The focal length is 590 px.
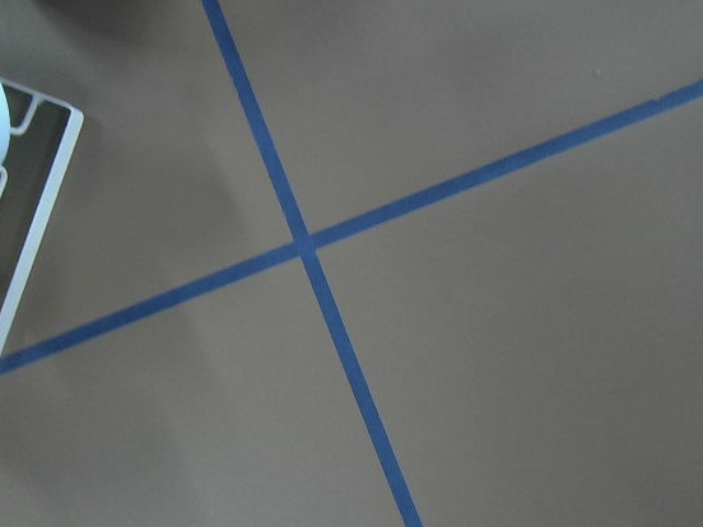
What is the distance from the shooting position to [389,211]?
36.7cm

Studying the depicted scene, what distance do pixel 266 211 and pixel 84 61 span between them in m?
0.15

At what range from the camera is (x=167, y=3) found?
1.207ft

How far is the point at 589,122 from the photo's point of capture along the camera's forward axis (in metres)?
0.36

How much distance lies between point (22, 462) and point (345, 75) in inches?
12.36

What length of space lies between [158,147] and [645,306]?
0.32 m

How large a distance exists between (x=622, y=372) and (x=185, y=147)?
304 millimetres

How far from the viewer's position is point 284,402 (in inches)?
14.45

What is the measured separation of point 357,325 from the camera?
0.37 meters

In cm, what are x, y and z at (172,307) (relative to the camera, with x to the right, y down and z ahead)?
(-11.1, 2.7, 36.8)

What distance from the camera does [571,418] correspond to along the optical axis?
0.36m

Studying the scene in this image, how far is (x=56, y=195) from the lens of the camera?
0.37m

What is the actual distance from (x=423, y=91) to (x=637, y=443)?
0.833ft

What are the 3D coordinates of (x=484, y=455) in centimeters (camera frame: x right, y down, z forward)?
(8.2, 11.8, 36.5)

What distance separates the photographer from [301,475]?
367 mm

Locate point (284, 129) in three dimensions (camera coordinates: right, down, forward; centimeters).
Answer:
(-4.2, -8.4, 36.7)

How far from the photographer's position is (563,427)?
36.5 centimetres

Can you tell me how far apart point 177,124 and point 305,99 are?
0.08 meters
